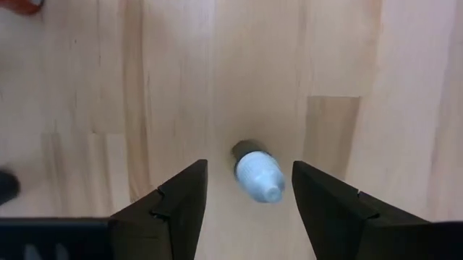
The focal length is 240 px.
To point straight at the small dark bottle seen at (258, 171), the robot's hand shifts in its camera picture up.
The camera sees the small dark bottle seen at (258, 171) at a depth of nine centimetres.
